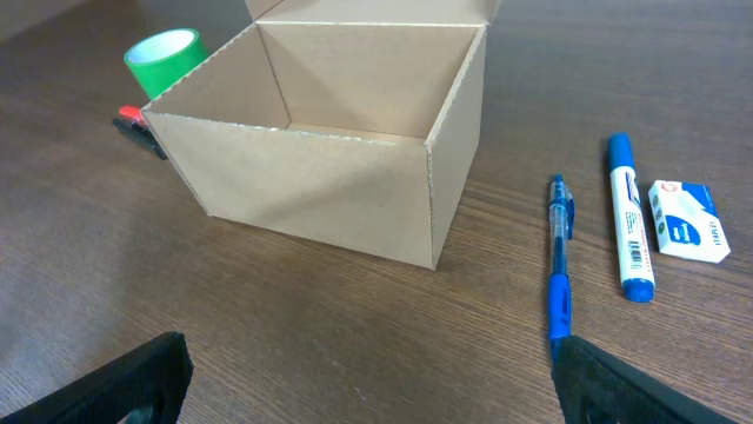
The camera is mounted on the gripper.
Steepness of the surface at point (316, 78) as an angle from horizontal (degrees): 87 degrees
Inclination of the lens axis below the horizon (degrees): 48 degrees
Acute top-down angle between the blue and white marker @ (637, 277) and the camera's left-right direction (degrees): 73 degrees
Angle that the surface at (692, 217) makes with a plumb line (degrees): 89 degrees
